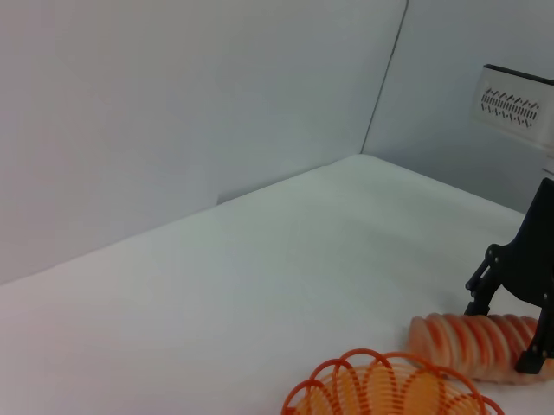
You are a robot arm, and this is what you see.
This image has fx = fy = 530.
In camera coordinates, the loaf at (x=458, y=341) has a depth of 16.1 in.
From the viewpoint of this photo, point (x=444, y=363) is 15.8 in away.
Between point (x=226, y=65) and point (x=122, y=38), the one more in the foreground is point (x=122, y=38).
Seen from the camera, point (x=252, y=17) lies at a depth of 20.6 in.
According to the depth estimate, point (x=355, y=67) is 29.7 in from the camera.
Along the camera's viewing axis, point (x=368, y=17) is 28.5 in out.
